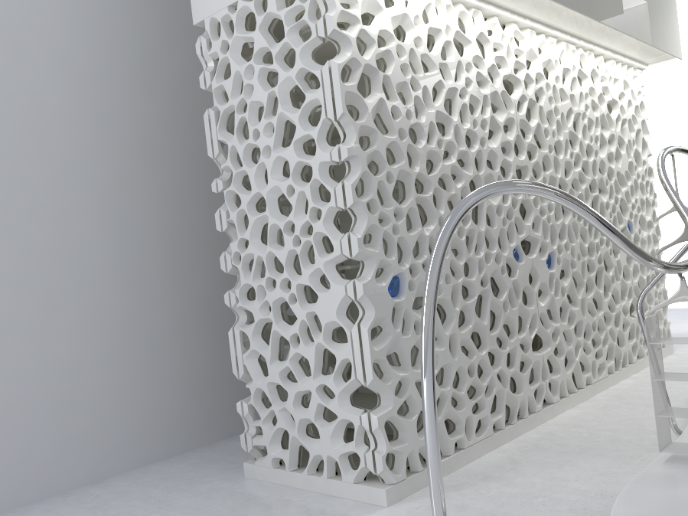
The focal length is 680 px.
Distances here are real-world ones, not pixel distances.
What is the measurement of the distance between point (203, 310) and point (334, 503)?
2.33 m

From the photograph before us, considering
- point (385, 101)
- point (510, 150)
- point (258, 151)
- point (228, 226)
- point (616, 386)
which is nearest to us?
point (385, 101)

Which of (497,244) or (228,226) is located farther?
(497,244)

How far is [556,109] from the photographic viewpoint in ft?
19.2

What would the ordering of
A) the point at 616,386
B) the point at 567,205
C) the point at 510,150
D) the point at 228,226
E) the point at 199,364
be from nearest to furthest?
the point at 567,205 < the point at 228,226 < the point at 510,150 < the point at 199,364 < the point at 616,386

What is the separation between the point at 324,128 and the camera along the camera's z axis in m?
3.92

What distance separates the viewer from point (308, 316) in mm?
4112

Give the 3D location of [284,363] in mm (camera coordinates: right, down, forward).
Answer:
(-380, 670, 4303)

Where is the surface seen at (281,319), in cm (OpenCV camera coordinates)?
(-40, 39, 432)

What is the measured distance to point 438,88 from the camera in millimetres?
4585

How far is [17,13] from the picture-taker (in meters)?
4.77

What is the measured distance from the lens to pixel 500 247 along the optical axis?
5.18 meters

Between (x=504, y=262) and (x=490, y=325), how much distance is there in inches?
18.5

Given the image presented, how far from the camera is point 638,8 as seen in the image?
6.37m

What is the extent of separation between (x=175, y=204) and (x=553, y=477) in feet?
11.6

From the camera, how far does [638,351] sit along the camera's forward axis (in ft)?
22.4

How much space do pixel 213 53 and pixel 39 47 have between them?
54.0 inches

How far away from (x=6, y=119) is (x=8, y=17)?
73cm

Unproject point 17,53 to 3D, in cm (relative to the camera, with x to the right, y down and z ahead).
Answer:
(-230, -144, 475)

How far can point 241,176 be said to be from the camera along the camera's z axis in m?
4.47

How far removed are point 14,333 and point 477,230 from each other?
10.6ft

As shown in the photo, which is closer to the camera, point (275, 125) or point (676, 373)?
point (676, 373)

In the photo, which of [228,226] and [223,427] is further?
[223,427]
